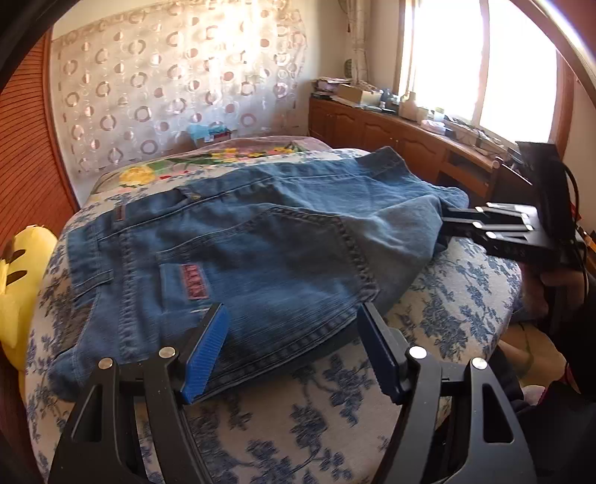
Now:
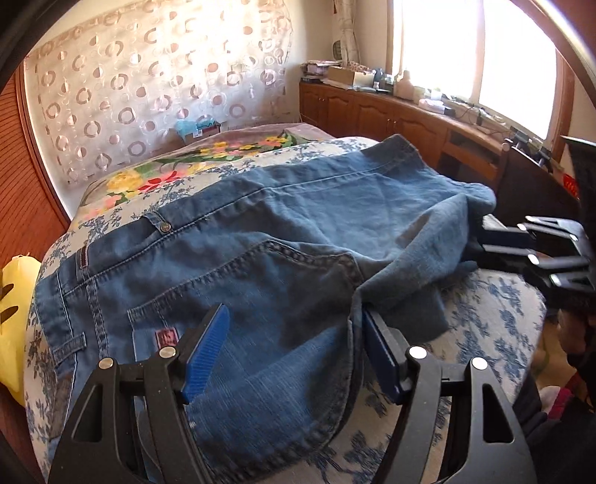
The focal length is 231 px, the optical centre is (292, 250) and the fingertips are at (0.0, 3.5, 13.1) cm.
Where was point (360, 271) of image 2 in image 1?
[347, 227]
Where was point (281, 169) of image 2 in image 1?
[288, 165]
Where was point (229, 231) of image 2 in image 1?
[245, 204]
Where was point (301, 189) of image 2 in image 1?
[302, 181]
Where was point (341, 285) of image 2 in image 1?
[332, 237]
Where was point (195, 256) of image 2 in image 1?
[217, 219]
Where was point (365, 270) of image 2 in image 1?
[351, 227]
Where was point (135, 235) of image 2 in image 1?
[168, 201]
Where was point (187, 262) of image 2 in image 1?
[210, 223]
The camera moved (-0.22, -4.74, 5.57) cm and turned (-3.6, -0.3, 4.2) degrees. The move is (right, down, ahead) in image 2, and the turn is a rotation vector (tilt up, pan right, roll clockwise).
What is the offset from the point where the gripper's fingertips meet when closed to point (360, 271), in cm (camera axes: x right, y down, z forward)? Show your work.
Same point in image 1: (347, 227)
Lens distortion: small
With the camera's turn undone = (347, 227) rotated by (3.6, 0.3, -4.2) degrees = (346, 208)
Disparity in y = 208 - 271 = -63 px
Pixels from centre = 208 - 250 = -42 px
Depth = (focal length × move down - pixels from centre × move ahead) / disparity = (231 × (-4.74) - (-42) × 5.57) / (-63) = (-1094.94 - (-233.94)) / (-63) = -861 / (-63) = 13.7 cm
Right of the camera = (x - centre x) × depth / focal length = (360 - 292) × 13.7 / 231 = 4.0 cm
Down from the camera = (y - centre y) × depth / focal length = (271 - 250) × 13.7 / 231 = 1.2 cm
From the fingertips = (right, down, depth) - fingertips = (4.0, 1.2, 13.7) - (0.0, 3.5, 13.1) = (4.0, -2.3, 0.6) cm
Between the fingers? no
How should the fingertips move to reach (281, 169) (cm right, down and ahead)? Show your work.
Same point in image 1: (288, 165)
Lens distortion: too large to triangulate
Depth ≈ 25.5 cm
Right of the camera ≈ -1.2 cm
Down from the camera ≈ -9.5 cm
From the fingertips = (right, down, depth) - fingertips = (-1.2, -9.5, 25.5) - (0.0, 3.5, 13.1) = (-1.2, -13.0, 12.4) cm
Between the fingers? no
